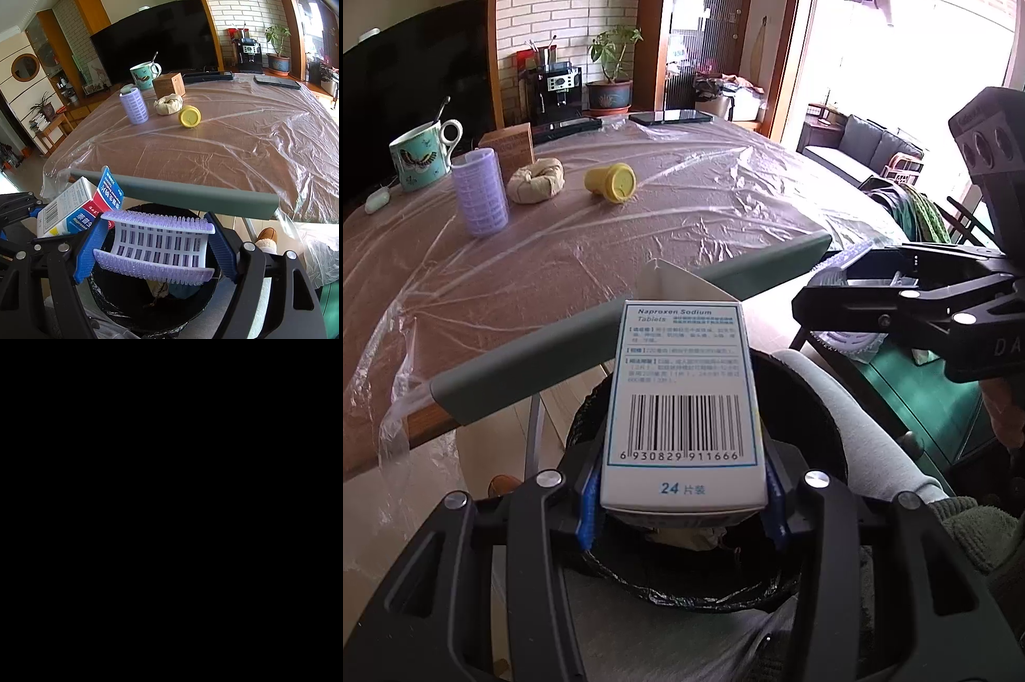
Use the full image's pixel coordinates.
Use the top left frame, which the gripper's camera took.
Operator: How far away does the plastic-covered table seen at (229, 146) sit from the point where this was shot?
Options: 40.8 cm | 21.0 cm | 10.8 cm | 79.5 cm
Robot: 21.0 cm
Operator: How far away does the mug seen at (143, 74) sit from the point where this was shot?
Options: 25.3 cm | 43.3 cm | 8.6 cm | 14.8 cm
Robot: 43.3 cm
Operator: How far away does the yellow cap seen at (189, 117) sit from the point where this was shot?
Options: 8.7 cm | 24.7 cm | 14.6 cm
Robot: 24.7 cm
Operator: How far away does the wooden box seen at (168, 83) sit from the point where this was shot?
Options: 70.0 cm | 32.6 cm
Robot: 32.6 cm
